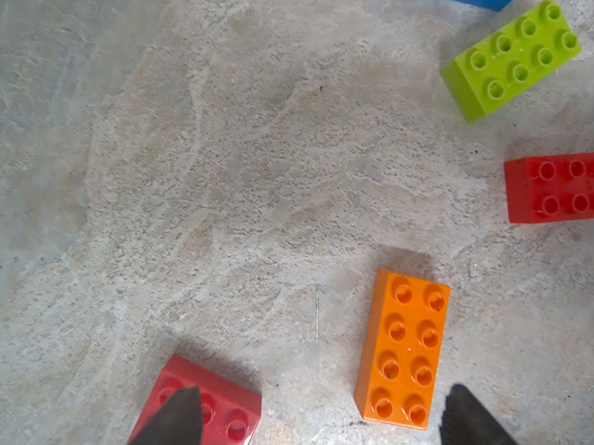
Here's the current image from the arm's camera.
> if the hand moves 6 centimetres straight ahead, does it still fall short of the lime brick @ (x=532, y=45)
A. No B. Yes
B. Yes
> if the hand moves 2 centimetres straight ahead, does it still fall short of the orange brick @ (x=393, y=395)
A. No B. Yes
B. Yes
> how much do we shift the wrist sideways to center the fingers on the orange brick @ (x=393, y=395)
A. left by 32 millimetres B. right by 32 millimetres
B. right by 32 millimetres
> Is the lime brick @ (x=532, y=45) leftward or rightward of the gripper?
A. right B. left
A. right
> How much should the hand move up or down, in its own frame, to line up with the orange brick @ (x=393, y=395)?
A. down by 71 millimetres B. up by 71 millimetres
A. down by 71 millimetres
